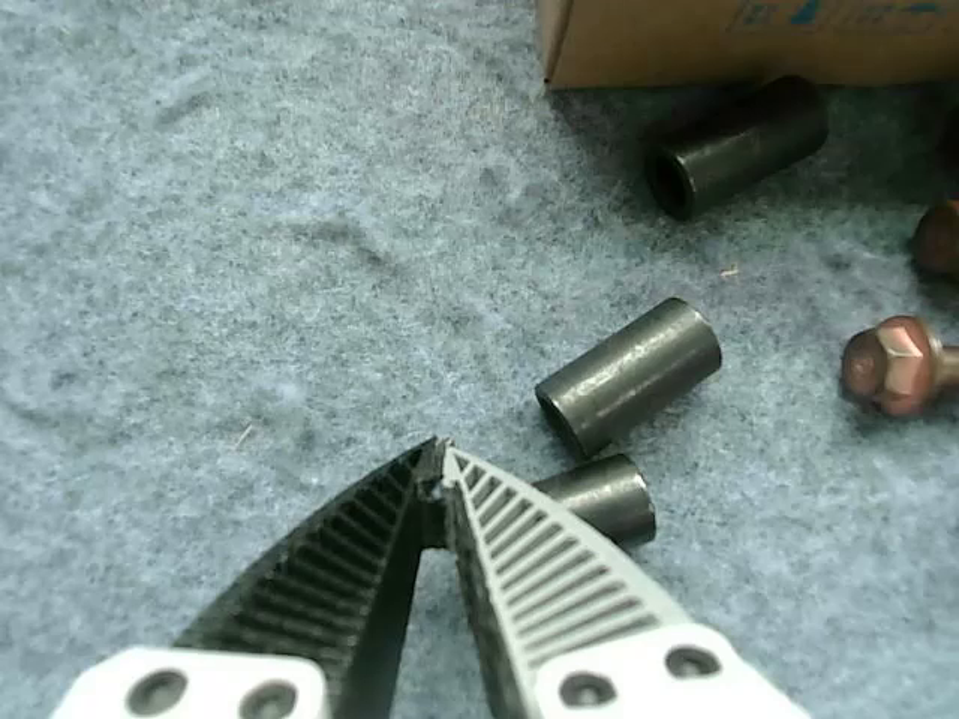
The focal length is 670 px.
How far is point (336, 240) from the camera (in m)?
0.15
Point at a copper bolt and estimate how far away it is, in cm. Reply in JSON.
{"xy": [937, 232], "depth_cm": 14.4}
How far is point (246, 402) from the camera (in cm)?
14.2
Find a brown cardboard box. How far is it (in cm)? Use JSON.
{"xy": [594, 41], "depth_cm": 13.9}
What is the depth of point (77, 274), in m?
0.14
